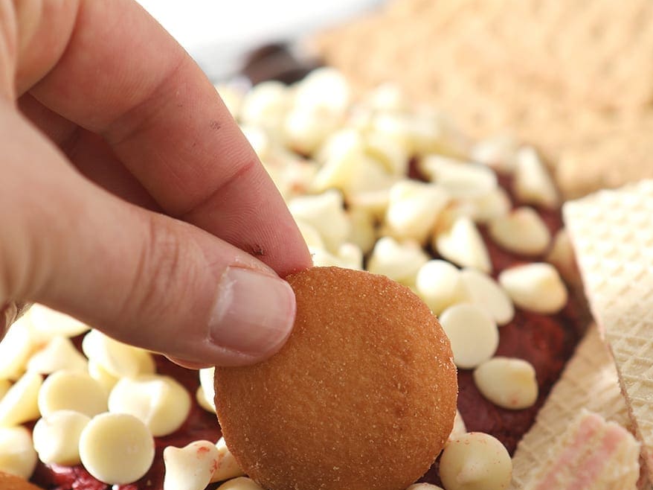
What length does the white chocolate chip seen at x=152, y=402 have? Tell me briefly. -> I make the white chocolate chip seen at x=152, y=402 about 1.3 centimetres.
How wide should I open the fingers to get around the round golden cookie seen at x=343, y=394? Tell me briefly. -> I'd put it at 3.4 centimetres.
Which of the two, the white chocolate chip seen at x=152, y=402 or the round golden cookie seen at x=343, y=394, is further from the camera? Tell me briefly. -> The white chocolate chip is further.
